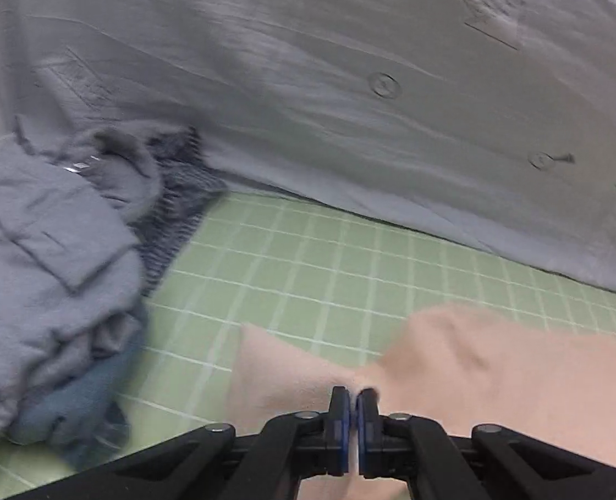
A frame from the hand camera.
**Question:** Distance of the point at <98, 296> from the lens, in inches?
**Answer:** about 10.5 inches

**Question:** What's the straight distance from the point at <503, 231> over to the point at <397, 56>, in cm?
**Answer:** about 24.7 centimetres

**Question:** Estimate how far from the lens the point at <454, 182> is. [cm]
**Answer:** about 45.4 centimetres

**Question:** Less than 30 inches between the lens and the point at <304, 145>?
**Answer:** yes

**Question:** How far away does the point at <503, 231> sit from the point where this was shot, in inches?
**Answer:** about 18.3 inches

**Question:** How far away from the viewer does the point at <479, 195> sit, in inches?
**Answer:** about 17.9 inches

